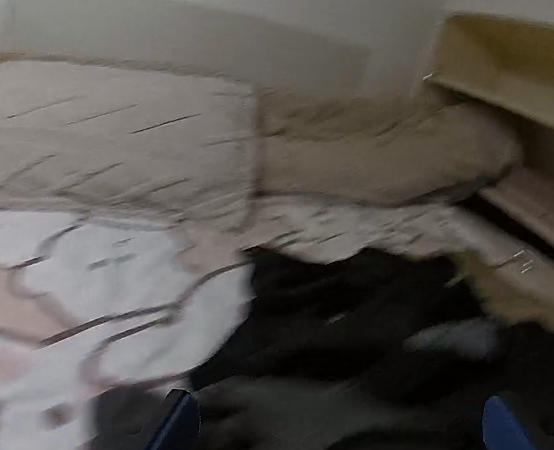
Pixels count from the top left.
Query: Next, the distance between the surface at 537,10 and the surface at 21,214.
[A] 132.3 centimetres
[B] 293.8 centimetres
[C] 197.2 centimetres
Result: [A]
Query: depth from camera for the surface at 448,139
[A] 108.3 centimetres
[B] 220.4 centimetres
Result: [A]
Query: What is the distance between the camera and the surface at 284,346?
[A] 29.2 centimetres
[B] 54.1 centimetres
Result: [A]
